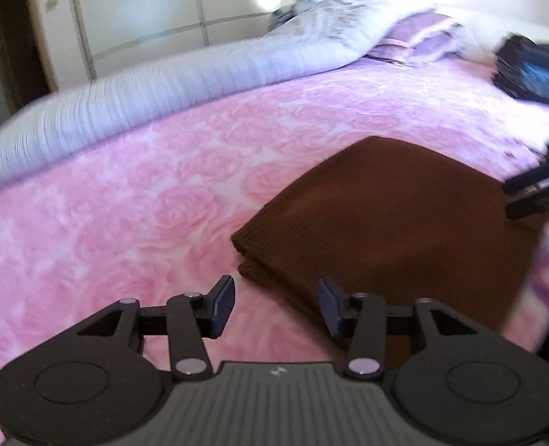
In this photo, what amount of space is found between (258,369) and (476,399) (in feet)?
0.165

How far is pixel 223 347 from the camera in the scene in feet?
0.662

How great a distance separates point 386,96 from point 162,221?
23.18 inches

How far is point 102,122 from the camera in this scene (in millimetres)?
569

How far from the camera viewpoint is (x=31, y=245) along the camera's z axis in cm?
31.6

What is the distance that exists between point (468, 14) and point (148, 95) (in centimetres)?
137.6

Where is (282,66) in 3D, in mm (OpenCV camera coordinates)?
(23, -452, 769)

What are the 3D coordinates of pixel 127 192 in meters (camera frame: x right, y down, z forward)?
(-0.225, -0.044, 0.410)

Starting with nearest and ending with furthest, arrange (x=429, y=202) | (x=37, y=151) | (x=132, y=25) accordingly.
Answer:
(x=429, y=202) → (x=37, y=151) → (x=132, y=25)

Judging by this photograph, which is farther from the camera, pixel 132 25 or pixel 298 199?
pixel 132 25

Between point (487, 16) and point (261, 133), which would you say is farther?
point (487, 16)

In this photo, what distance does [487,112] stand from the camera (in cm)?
50.8

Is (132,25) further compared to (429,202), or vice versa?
(132,25)

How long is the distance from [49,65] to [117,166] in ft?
4.342

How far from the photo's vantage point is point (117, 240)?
1.040 feet

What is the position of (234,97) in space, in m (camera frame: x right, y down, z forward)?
(-0.107, -0.327, 0.718)

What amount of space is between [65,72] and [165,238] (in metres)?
1.557

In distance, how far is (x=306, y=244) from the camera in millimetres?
244

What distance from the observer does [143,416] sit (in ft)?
0.144

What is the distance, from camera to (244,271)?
0.820 feet

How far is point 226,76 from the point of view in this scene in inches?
27.71

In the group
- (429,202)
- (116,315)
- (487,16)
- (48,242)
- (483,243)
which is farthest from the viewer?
(487,16)

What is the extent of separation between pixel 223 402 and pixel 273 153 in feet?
1.404
